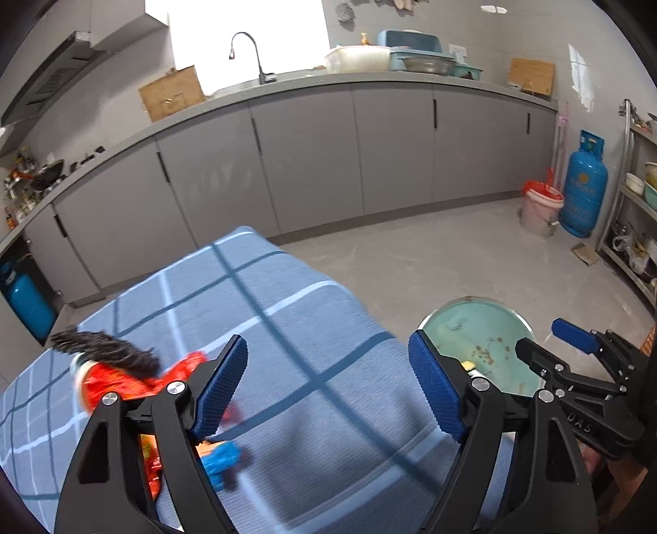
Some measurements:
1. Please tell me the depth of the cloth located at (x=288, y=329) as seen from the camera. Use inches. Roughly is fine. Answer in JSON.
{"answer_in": 10}
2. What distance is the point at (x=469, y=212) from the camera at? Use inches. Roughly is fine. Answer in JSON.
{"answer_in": 51}
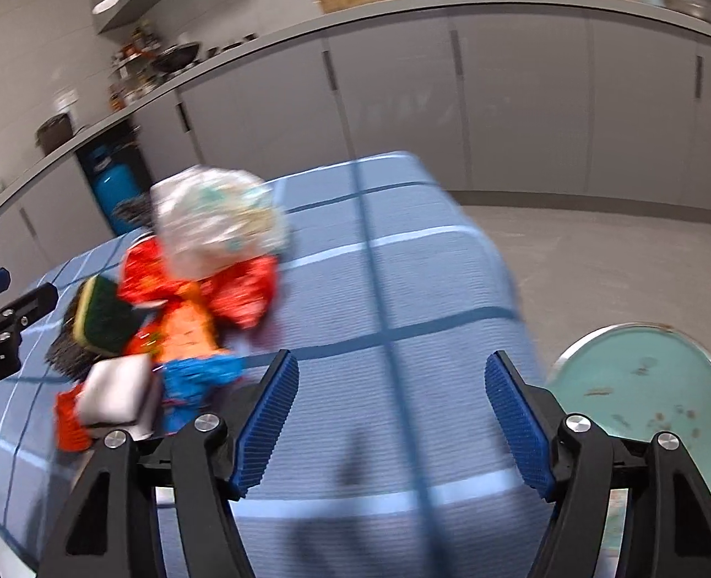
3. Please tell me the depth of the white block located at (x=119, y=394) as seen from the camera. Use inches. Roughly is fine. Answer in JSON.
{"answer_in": 7}
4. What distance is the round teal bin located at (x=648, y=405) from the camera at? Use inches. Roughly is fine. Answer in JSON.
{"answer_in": 11}
